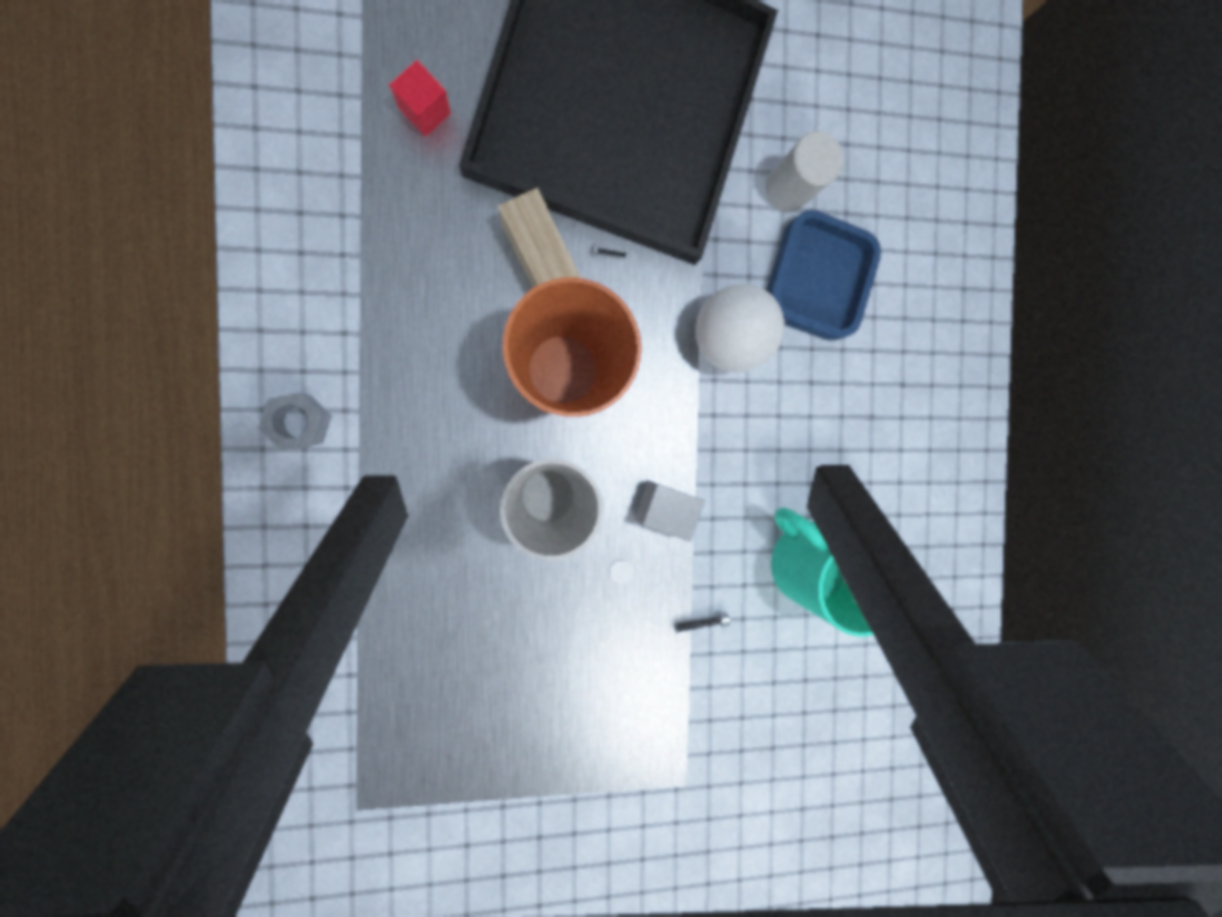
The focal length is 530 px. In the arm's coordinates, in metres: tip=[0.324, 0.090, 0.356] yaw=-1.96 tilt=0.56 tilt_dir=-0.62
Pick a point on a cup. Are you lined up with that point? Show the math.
Cup: pixel (552, 509)
Spot straight below the gripper: (553, 452)
Error right in the image ≈ -0.002 m
Error up in the image ≈ -0.045 m
Image right, in the arm's axes = (cos(yaw), sin(yaw)) = (cos(-1.96), sin(-1.96)) = (-0.379, -0.925)
Image up, in the arm's axes = (-sin(yaw), cos(yaw)) = (0.925, -0.379)
Move = error right × image right + error up × image up = -0.002 × (-0.379, -0.925) + (-0.045) × (0.925, -0.379) = (-0.041, 0.019) m
Goal = tip + move = (0.324, 0.090) + (-0.041, 0.019) = (0.283, 0.109) m
Length of the move = √((-0.041)² + 0.019²) = 0.045 m
Lined up (within 0.02 m)? 0.045 ≥ 0.02, so no
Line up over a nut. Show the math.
Nut: pixel (279, 428)
Spot straight below the gripper: (553, 452)
Error right in the image ≈ -0.202 m
Error up in the image ≈ 0.024 m
Image right, in the arm's axes = (cos(yaw), sin(yaw)) = (cos(-1.96), sin(-1.96)) = (-0.379, -0.925)
Image up, in the arm's axes = (-sin(yaw), cos(yaw)) = (0.925, -0.379)
Move = error right × image right + error up × image up = -0.202 × (-0.379, -0.925) + 0.024 × (0.925, -0.379) = (0.099, 0.178) m
Goal = tip + move = (0.324, 0.090) + (0.099, 0.178) = (0.423, 0.268) m
Length of the move = √(0.099² + 0.178²) = 0.204 m
Lined up before moving (within 0.02 m)? 0.204 ≥ 0.02, so no
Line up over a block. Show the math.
Block: pixel (669, 511)
Spot straight below the gripper: (553, 452)
Error right in the image ≈ 0.088 m
Error up in the image ≈ -0.047 m
Image right, in the arm's axes = (cos(yaw), sin(yaw)) = (cos(-1.96), sin(-1.96)) = (-0.379, -0.925)
Image up, in the arm's axes = (-sin(yaw), cos(yaw)) = (0.925, -0.379)
Move = error right × image right + error up × image up = 0.088 × (-0.379, -0.925) + (-0.047) × (0.925, -0.379) = (-0.077, -0.064) m
Goal = tip + move = (0.324, 0.090) + (-0.077, -0.064) = (0.247, 0.026) m
Length of the move = √((-0.077)² + (-0.064)²) = 0.100 m
Lined up before moving (within 0.02 m)? 0.100 ≥ 0.02, so no
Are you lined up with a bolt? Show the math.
Bolt: pixel (606, 251)
Spot straight below the gripper: (553, 452)
Error right in the image ≈ 0.047 m
Error up in the image ≈ 0.163 m
Image right, in the arm's axes = (cos(yaw), sin(yaw)) = (cos(-1.96), sin(-1.96)) = (-0.379, -0.925)
Image up, in the arm's axes = (-sin(yaw), cos(yaw)) = (0.925, -0.379)
Move = error right × image right + error up × image up = 0.047 × (-0.379, -0.925) + 0.163 × (0.925, -0.379) = (0.133, -0.105) m
Goal = tip + move = (0.324, 0.090) + (0.133, -0.105) = (0.457, -0.015) m
Length of the move = √(0.133² + (-0.105)²) = 0.169 m
Lined up (within 0.02 m)? 0.169 ≥ 0.02, so no
